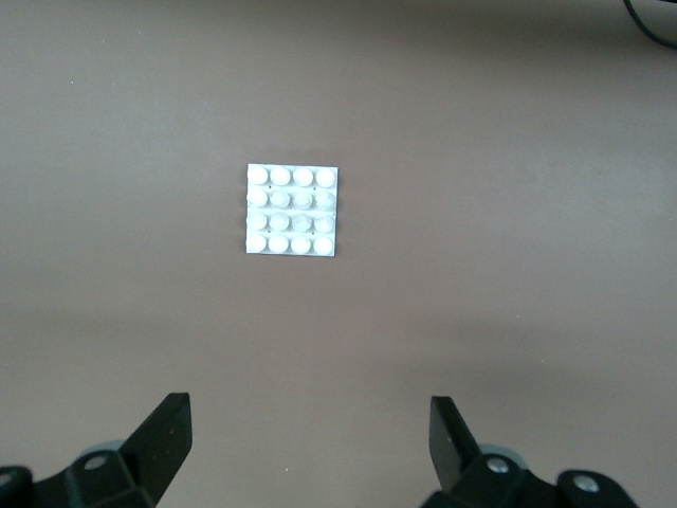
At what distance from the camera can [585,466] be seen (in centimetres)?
63.4

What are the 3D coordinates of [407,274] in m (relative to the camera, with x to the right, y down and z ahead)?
(0.098, 0.028, 0.602)

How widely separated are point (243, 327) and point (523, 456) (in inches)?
18.75

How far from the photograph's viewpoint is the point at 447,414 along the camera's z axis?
0.131m

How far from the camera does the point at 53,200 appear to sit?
0.587 m

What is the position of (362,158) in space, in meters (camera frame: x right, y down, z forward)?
(0.030, -0.139, 0.584)

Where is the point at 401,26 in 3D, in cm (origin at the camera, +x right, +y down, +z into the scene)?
(8.3, -31.7, 56.3)

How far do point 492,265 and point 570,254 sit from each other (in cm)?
11.7

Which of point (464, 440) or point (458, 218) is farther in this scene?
point (458, 218)

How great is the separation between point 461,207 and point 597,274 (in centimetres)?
22.7

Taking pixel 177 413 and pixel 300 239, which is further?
pixel 300 239

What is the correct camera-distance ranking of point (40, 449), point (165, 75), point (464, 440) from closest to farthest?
point (464, 440) → point (165, 75) → point (40, 449)

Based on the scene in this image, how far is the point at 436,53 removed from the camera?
56.7cm

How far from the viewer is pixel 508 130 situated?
58.0 centimetres

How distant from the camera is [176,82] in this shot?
1.870 feet

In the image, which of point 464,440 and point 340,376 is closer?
point 464,440

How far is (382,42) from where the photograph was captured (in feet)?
1.855

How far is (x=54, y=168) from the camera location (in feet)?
1.910

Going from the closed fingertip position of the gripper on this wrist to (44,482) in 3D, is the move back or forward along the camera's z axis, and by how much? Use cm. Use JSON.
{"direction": "back", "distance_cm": 5.9}

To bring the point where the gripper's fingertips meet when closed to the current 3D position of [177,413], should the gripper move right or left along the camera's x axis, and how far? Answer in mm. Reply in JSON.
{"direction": "left", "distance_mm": 45}

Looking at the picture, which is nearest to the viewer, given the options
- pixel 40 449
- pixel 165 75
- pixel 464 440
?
pixel 464 440

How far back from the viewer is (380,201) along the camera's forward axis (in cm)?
59.1

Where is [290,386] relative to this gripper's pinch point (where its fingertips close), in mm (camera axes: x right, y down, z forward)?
(-66, 139, 455)

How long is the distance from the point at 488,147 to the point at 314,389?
0.438 m

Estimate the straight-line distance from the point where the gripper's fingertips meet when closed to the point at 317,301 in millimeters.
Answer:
442

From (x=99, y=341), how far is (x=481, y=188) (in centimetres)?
60.8

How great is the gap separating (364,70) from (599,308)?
1.611ft
